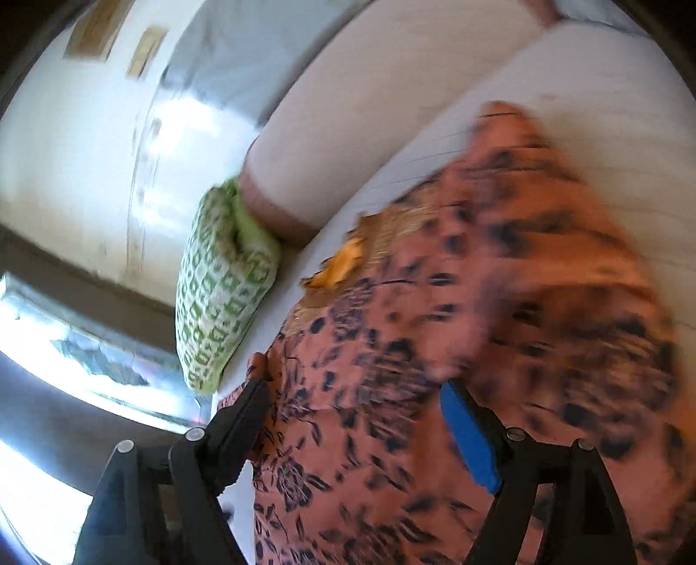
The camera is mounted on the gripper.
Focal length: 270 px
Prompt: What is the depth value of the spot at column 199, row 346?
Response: I'd say 59.5 cm.

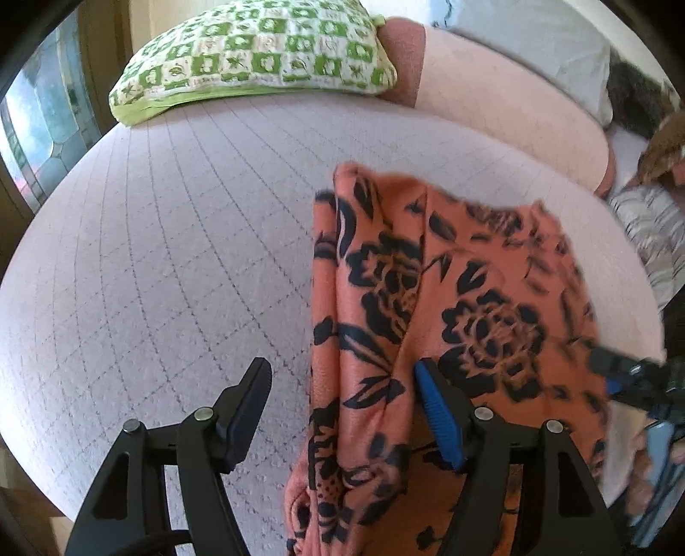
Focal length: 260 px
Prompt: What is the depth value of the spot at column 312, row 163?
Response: I'd say 26.0 cm.

